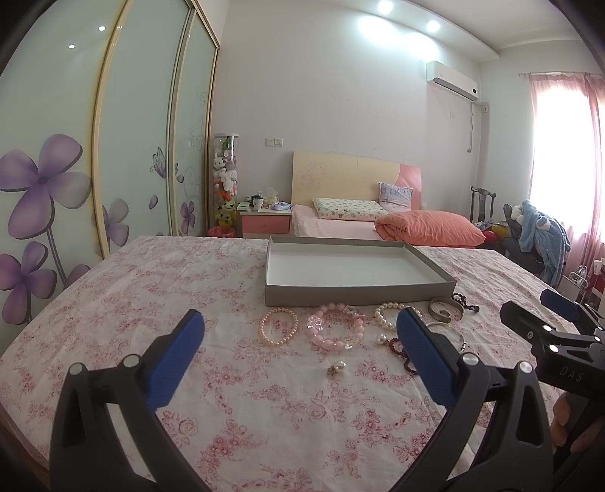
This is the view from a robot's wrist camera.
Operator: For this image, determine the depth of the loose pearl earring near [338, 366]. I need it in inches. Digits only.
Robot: 8.4
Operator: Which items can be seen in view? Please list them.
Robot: Tray, bracelets, grippers, bed, pillows, wardrobe, air conditioner, curtain, stuffed toys.
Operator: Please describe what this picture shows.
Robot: The picture shows a bedroom in which dark grippers with blue pads are positioned over a floral-covered surface holding a shallow grey tray and several pieces of jewellery.
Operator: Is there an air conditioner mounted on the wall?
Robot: Yes, an air conditioner is mounted on the wall.
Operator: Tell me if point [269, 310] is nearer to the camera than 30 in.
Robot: yes
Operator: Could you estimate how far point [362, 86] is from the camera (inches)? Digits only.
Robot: 79.0
